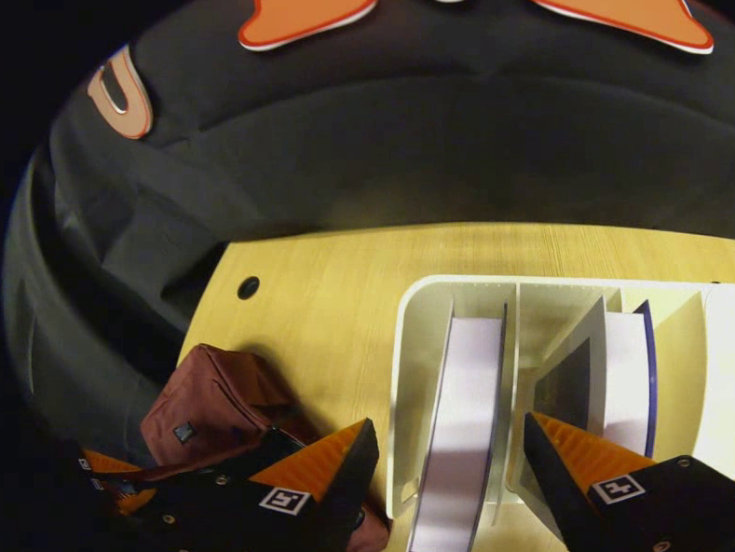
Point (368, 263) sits 18.3 in from the camera.
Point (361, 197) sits 15.1 in from the camera.
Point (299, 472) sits 3.5 in from the camera.
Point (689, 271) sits 10.3 in from the camera.
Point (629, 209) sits 10.5 in from the camera.
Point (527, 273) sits 14.5 in from the camera.
